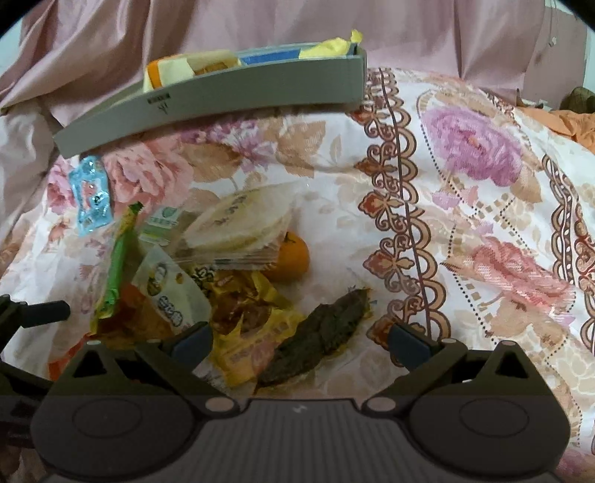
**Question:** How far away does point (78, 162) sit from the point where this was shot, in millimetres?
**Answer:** The depth is 262 mm.

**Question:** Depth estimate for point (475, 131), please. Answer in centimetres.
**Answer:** Close to 17.1 cm.

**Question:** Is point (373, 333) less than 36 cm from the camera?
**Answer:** Yes

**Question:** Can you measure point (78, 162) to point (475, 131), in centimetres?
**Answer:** roughly 44.9 cm

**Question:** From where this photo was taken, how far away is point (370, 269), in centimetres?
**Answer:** About 18.2 cm from the camera.

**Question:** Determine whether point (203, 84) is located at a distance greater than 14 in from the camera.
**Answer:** No

